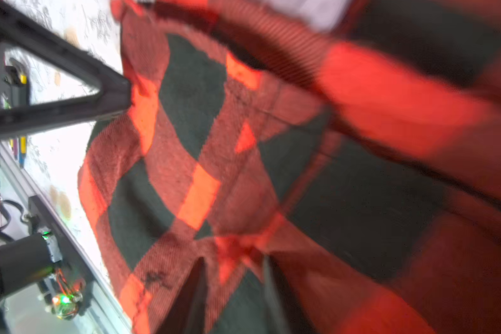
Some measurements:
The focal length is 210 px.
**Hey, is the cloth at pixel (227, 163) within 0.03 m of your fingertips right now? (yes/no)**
no

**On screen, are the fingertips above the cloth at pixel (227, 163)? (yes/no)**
no

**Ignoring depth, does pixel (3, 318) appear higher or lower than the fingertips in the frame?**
lower

